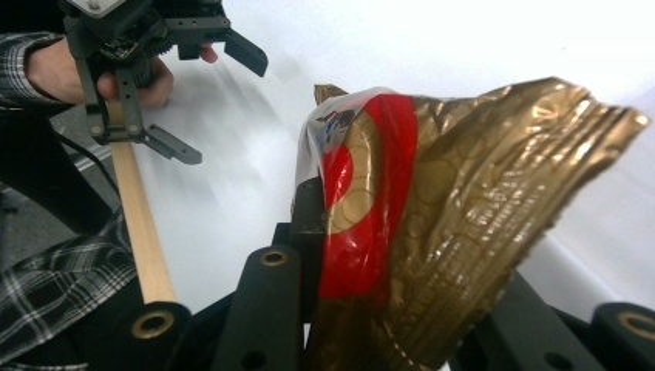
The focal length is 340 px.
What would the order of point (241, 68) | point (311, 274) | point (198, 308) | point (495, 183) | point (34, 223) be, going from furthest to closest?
point (34, 223), point (241, 68), point (198, 308), point (311, 274), point (495, 183)

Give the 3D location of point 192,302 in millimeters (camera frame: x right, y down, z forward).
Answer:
(-97, 84, 241)

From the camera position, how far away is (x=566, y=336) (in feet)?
0.182

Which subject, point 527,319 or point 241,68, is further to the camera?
point 241,68

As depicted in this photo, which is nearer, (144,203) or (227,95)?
(144,203)

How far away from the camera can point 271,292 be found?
6.5 centimetres

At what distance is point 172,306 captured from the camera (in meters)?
0.065

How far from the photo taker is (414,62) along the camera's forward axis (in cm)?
30.9

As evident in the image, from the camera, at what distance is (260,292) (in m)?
0.065

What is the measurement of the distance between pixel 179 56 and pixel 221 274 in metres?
0.179

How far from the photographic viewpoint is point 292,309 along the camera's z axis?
0.061m

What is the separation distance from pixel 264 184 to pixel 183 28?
0.134 meters

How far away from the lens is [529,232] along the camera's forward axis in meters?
0.054

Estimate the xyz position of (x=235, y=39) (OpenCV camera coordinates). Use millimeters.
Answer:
(-74, -117, 269)

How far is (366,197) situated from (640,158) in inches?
10.11

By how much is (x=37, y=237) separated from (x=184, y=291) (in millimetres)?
1285

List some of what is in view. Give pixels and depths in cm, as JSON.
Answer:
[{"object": "crinkled bag", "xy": [433, 232], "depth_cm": 6.0}]

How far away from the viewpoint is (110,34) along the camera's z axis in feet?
0.740
